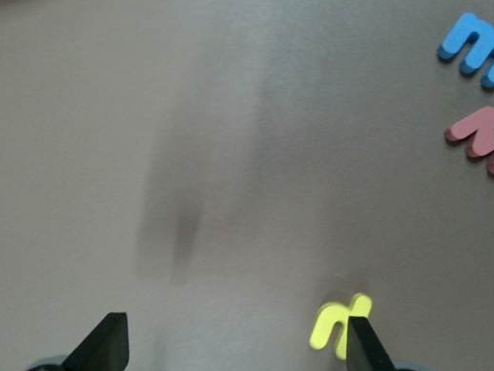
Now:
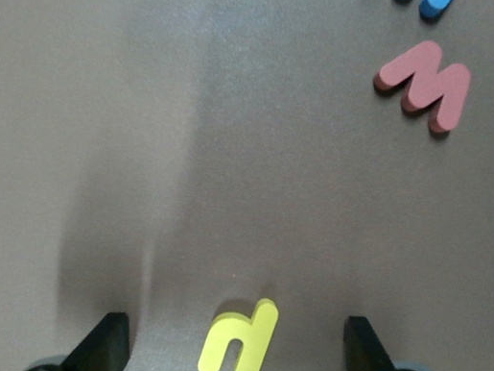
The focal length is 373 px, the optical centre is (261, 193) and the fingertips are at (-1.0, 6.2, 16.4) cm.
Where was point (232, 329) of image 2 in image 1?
[336, 314]
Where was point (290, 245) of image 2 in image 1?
[378, 254]
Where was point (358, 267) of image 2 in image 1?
[431, 272]
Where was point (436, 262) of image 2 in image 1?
[492, 272]
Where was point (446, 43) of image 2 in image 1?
out of view
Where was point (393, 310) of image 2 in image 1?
[460, 306]
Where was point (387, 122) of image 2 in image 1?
[454, 165]
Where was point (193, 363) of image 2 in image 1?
[304, 339]
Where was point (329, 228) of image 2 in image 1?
[409, 242]
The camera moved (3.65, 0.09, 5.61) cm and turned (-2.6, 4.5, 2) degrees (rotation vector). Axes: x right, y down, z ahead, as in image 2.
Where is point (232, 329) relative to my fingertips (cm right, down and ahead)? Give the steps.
Match in image 1: (336, 314)
Lens distortion: small
Without the rotation = (336, 314) rotated by (2.6, -4.5, -2) degrees = (309, 292)
Shift in x = 309 - 232 = 77 px
Pixels from centre = 309 - 261 = 48 px
Depth = (focal length · move right - pixels from centre · move ahead) / shift = (373 · 3.65 - 48 · 5.61) / 77 = (1361.45 - 269.28) / 77 = 1092.17 / 77 = 14.2 cm
Right of the camera = (x - centre x) · depth / focal length = (232 - 261) · 14.2 / 373 = -1.1 cm
Down from the camera = (y - centre y) · depth / focal length = (329 - 193) · 14.2 / 373 = 5.2 cm
From the fingertips = (right, down, depth) - fingertips = (-1.1, 5.2, 14.2) - (-1.0, 6.2, 16.4) = (-0.1, -1.0, -2.2) cm
If I closed now, would that point be between the fingertips? maybe
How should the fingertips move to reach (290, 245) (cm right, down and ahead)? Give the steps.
Match in image 1: (378, 254)
Lens distortion: small
Without the rotation = (378, 254) rotated by (2.6, -4.5, -2) degrees = (348, 232)
Shift in x = 348 - 290 = 58 px
Pixels from centre = 348 - 261 = 87 px
Depth = (focal length · move right - pixels from centre · move ahead) / shift = (373 · 3.65 - 87 · 5.61) / 58 = (1361.45 - 488.07) / 58 = 873.38 / 58 = 15.1 cm
Right of the camera = (x - centre x) · depth / focal length = (290 - 261) · 15.1 / 373 = 1.2 cm
Down from the camera = (y - centre y) · depth / focal length = (245 - 193) · 15.1 / 373 = 2.1 cm
From the fingertips = (right, down, depth) - fingertips = (1.2, 2.1, 15.1) - (-1.0, 6.2, 16.4) = (2.2, -4.1, -1.3) cm
If I closed now, would that point be between the fingertips? no
